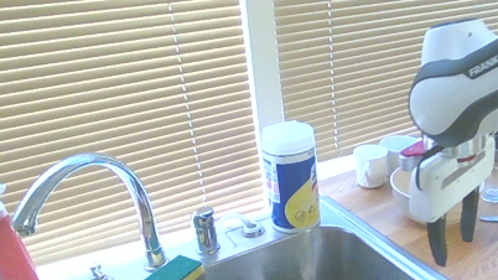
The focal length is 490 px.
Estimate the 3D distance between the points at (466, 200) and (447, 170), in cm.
12.7
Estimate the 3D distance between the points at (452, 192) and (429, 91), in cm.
20.9
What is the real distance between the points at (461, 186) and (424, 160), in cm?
10.0
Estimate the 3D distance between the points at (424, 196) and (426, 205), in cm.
1.2
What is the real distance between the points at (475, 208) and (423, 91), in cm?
30.9
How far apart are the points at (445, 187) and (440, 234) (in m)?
0.079
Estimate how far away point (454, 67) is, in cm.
51.9
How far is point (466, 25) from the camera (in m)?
0.624
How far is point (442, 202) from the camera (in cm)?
67.9
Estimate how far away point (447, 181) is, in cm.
68.6
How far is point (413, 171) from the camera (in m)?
0.667
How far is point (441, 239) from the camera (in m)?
0.716
